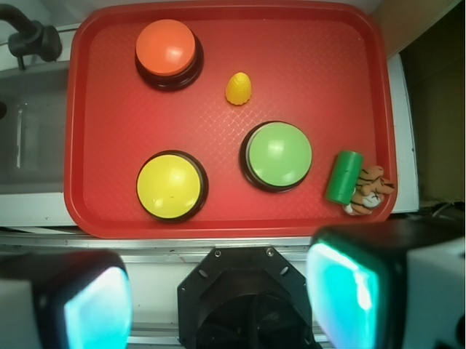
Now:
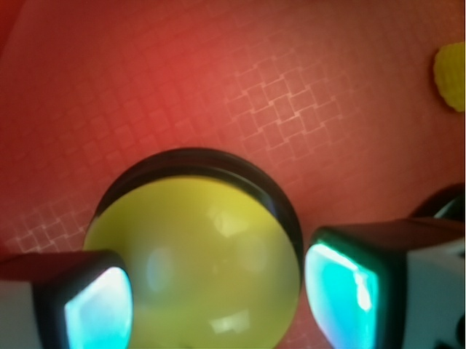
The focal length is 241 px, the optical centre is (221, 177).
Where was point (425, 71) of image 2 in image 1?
[224, 98]
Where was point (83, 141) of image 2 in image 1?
[124, 167]
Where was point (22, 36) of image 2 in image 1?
[88, 142]
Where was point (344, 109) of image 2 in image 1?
[201, 123]
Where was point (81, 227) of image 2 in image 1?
[133, 196]
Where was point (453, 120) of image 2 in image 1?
[243, 108]
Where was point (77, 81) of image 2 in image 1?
[115, 149]
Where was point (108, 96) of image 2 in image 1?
[127, 150]
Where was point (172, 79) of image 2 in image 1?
[145, 137]
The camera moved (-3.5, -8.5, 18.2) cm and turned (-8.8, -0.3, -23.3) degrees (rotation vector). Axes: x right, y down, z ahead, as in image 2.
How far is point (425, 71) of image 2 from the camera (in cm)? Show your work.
In image 1: (224, 98)
Lens distortion: too large to triangulate
Estimated depth ≈ 9.4 cm
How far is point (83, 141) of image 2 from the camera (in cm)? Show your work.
In image 1: (124, 167)
Lens distortion: small
Without the rotation = (124, 167) rotated by (8.8, 0.3, 23.3) degrees = (142, 92)
Shift in x = 142 - 83 = 59 px
Pixels from centre = 142 - 221 = -79 px
Depth = (focal length * move right - pixels from centre * move ahead) / shift = (241 * (-3.5) - (-79) * 18.2) / 59 = (-843.5 - (-1437.8)) / 59 = 594.3 / 59 = 10.1 cm
